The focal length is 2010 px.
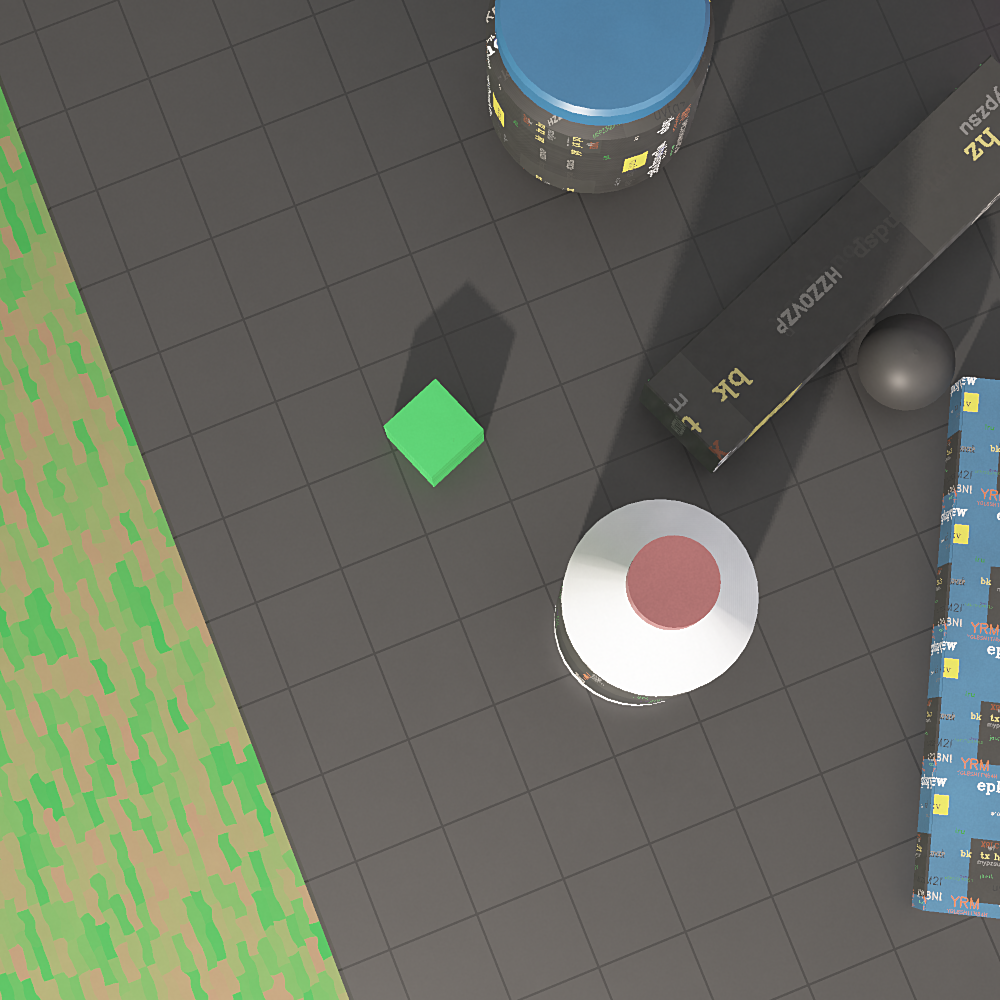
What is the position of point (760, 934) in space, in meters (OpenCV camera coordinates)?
(0.106, 0.177, 0.818)

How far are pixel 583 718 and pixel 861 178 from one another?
248 mm

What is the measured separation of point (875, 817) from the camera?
2.703 feet

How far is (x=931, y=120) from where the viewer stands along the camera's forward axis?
0.823 meters

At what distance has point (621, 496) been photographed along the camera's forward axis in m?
0.842

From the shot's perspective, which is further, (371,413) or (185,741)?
(185,741)

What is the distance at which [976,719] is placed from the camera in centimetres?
80.6

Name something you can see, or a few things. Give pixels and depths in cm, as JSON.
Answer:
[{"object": "ball", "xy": [906, 361], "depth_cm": 80.9}, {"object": "bottle", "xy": [655, 602], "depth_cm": 64.8}]

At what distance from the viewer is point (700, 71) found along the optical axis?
782 millimetres

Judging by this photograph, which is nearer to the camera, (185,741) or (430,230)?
(430,230)

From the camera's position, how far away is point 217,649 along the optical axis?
83.5 centimetres

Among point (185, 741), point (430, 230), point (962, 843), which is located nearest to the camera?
point (962, 843)

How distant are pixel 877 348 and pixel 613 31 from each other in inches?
6.61

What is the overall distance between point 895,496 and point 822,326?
83mm

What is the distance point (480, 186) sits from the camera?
33.83 inches

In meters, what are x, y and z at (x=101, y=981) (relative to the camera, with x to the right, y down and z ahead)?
(-0.332, 0.401, 1.676)

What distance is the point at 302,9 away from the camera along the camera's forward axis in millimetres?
870

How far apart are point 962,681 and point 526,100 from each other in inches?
11.37
